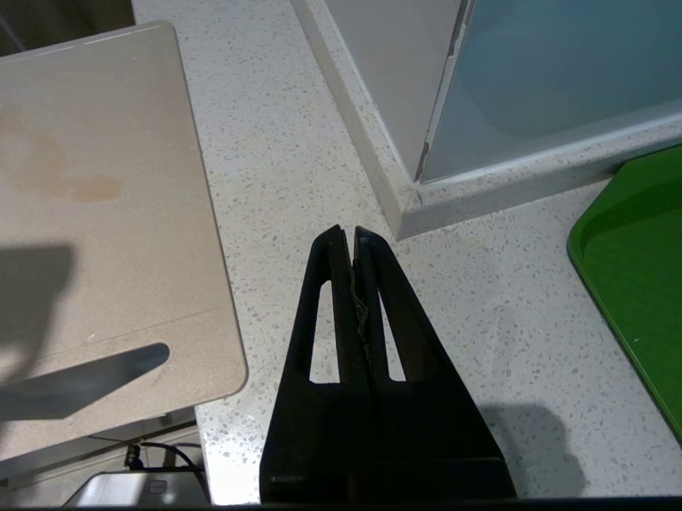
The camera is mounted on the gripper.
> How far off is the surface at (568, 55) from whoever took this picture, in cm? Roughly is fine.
27 centimetres from the camera.
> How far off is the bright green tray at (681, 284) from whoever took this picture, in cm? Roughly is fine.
37 centimetres from the camera.
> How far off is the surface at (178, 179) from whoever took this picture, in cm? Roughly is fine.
40 centimetres from the camera.
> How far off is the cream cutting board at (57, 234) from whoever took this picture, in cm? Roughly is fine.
37 centimetres from the camera.
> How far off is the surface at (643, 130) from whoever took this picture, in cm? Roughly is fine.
37 centimetres from the camera.
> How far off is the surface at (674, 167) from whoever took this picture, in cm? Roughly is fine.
38 centimetres from the camera.
